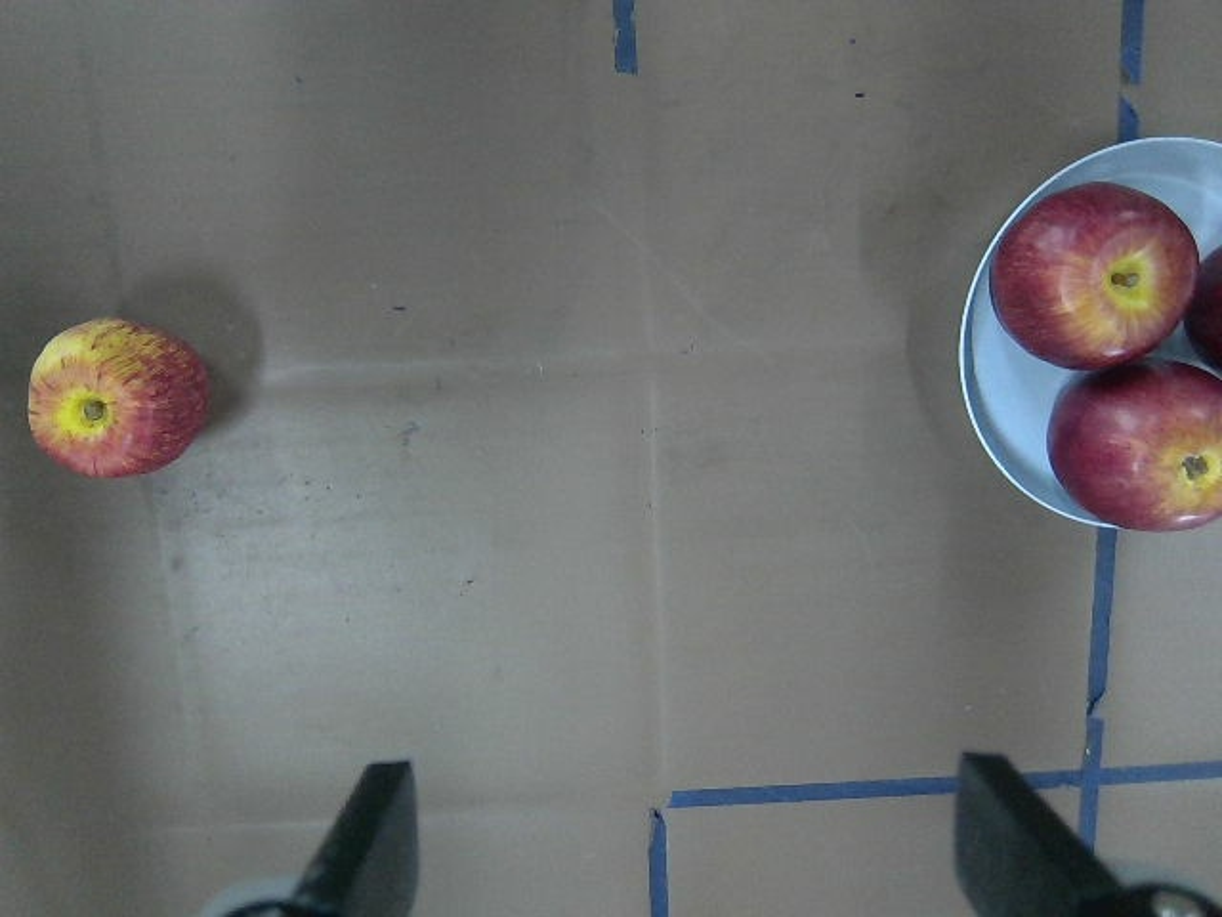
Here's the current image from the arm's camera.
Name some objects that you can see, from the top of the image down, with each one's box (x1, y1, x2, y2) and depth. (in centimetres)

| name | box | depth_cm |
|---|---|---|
| blue tape | [1117, 96, 1140, 143] | 41.5 |
| light blue bowl | [959, 138, 1222, 527] | 43.2 |
| red apple | [991, 181, 1199, 369] | 35.9 |
| red apple | [29, 319, 208, 478] | 37.8 |
| red apple | [1048, 359, 1222, 531] | 38.2 |
| blue tape | [1086, 529, 1117, 716] | 45.5 |
| blue tape | [1079, 716, 1106, 848] | 47.8 |
| blue tape | [1100, 760, 1222, 785] | 47.9 |
| blue tape | [670, 770, 1079, 808] | 48.0 |
| blue tape | [649, 810, 668, 917] | 48.6 |

